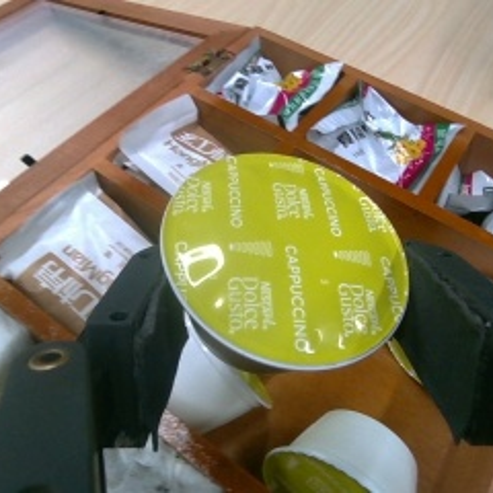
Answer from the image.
### Looking at the lid at (282,253), how wide is it? Roughly is fine. Tell me briefly.
The lid at (282,253) is roughly 5 cm across.

### How far does the lid at (282,253) lie from the point of view of this shot? Roughly is fine. Tell me briefly.
The depth of the lid at (282,253) is 9 cm.

